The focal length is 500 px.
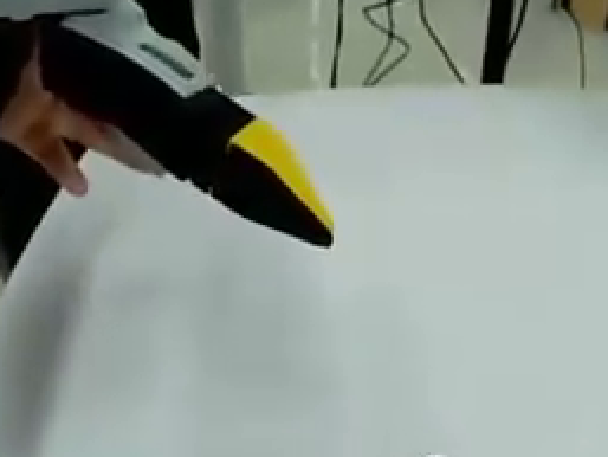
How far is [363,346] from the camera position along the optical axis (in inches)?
7.89

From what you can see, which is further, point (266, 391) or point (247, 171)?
point (266, 391)

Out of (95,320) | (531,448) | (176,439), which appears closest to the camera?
(531,448)

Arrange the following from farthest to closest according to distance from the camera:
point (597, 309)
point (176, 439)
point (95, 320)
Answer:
point (95, 320) → point (597, 309) → point (176, 439)

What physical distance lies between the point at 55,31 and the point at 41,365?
14.4 cm

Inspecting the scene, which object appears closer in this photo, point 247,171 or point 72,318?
point 247,171

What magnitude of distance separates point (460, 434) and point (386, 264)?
0.101 m

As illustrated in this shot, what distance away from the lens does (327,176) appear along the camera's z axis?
0.321 metres

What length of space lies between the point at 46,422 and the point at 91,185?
0.206 metres

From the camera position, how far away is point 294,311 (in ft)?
0.730

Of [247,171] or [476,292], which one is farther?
[476,292]

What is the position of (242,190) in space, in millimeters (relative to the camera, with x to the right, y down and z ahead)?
(-21, -13, 166)

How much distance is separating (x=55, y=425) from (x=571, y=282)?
0.805 feet

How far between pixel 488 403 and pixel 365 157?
207mm

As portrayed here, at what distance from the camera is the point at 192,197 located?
1.033 ft

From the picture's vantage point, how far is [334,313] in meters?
0.219

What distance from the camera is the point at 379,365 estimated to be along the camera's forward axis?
0.191 m

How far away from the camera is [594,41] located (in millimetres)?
3585

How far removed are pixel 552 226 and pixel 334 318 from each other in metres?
0.140

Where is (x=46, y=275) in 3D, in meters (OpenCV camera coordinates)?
(-0.152, 0.023, 0.264)

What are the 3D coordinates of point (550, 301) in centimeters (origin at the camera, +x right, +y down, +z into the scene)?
(11.3, 3.3, 21.0)

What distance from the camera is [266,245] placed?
10.49 inches

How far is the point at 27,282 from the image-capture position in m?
0.260
